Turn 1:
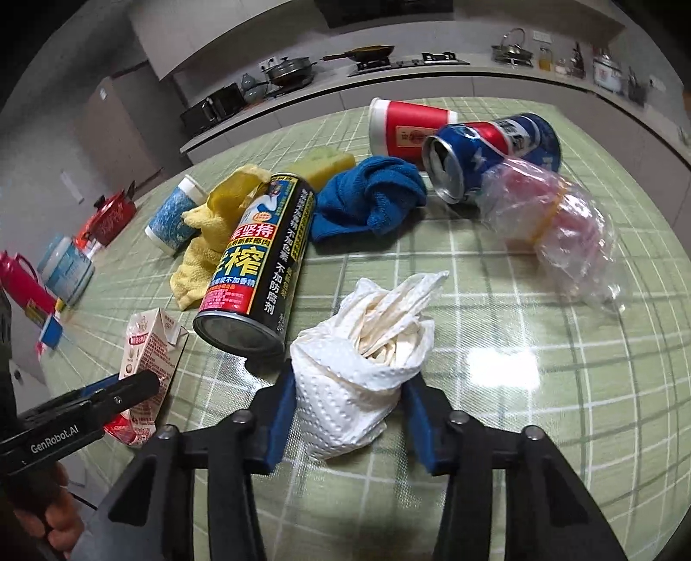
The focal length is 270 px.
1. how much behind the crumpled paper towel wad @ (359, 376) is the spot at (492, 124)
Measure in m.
0.036
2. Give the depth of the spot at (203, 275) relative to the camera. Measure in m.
0.202
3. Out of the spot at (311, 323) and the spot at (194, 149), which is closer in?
spot at (311, 323)
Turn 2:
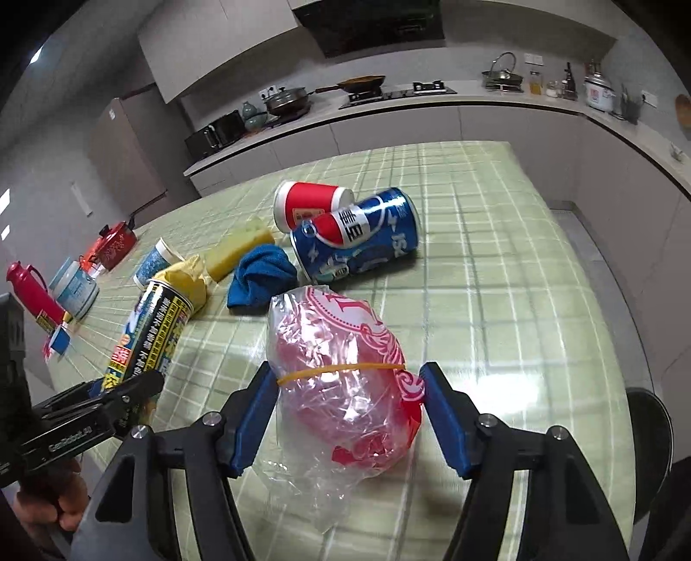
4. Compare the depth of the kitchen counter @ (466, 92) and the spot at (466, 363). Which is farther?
kitchen counter @ (466, 92)
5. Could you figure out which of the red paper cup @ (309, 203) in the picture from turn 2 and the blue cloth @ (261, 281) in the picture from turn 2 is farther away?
red paper cup
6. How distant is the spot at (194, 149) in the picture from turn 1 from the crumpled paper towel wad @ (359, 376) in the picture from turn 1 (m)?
2.293
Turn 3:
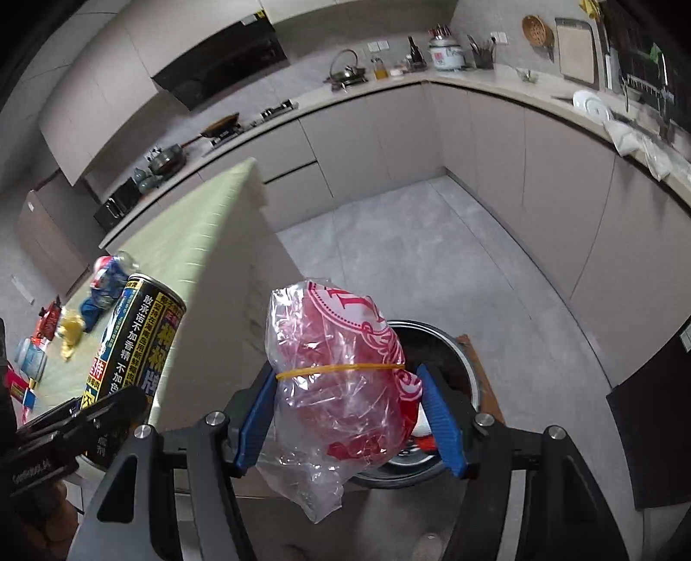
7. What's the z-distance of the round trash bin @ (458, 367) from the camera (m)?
0.336
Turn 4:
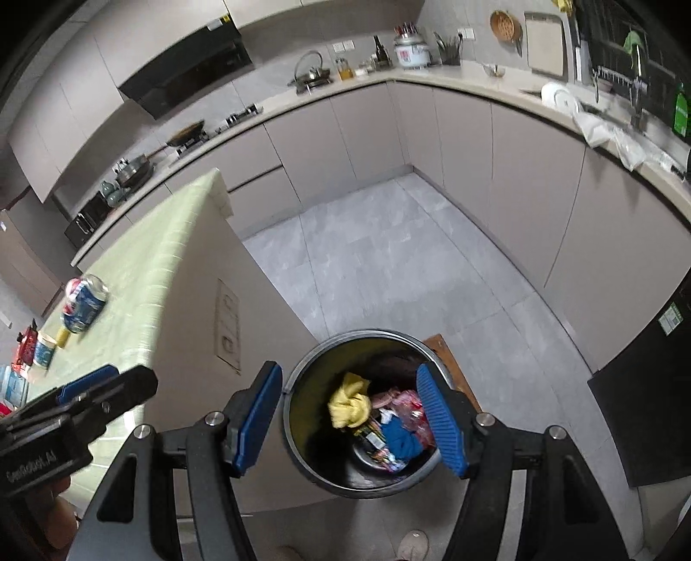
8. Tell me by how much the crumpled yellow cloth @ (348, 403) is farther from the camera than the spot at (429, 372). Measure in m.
0.336
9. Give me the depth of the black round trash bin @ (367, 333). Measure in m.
0.391
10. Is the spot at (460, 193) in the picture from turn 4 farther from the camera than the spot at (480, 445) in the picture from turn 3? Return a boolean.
True
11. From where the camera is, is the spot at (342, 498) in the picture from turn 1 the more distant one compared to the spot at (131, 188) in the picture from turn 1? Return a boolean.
False
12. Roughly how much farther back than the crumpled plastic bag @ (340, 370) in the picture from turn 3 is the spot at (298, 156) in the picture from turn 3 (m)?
1.448
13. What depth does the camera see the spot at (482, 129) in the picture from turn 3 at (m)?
0.977
